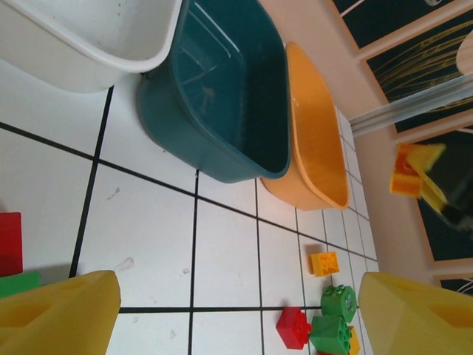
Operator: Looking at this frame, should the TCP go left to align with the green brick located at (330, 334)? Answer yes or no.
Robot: no
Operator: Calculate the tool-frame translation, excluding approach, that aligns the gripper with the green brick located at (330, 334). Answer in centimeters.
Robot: 11.5cm right and 25.6cm down
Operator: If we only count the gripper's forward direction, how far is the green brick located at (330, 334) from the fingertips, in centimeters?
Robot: 16.6cm
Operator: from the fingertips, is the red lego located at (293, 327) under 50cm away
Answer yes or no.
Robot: yes
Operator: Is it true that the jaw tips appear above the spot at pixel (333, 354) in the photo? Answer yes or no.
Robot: yes
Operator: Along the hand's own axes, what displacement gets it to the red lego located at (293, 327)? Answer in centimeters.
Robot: 6.1cm right, 21.3cm down and 14.3cm forward
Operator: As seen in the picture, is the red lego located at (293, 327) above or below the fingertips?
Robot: below
